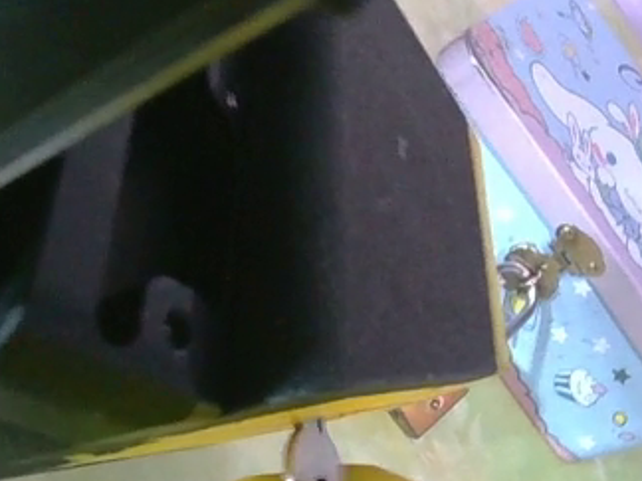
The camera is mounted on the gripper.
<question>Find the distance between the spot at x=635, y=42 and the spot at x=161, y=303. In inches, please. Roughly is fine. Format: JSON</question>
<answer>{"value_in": 25}</answer>
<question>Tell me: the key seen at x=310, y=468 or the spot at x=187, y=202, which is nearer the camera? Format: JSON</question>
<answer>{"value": "spot at x=187, y=202"}</answer>
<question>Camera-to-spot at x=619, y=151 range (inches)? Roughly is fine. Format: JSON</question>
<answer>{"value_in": 12}</answer>
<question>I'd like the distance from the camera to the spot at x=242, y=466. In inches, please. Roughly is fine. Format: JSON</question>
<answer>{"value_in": 9}</answer>
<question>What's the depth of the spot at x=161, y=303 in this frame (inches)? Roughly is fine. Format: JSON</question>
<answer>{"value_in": 2}</answer>
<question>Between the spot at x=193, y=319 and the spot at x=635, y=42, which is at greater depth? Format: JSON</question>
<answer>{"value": "spot at x=635, y=42"}</answer>
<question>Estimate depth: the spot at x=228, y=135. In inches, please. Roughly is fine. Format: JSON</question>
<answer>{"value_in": 3}</answer>
